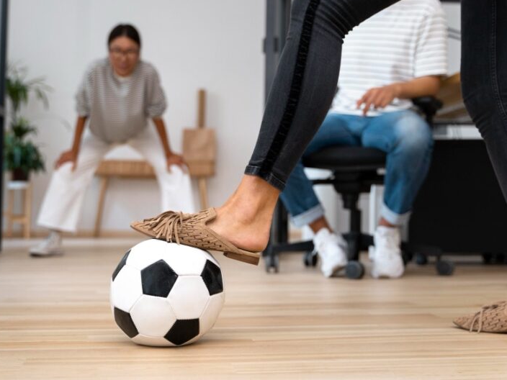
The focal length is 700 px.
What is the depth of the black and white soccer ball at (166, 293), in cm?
107.9
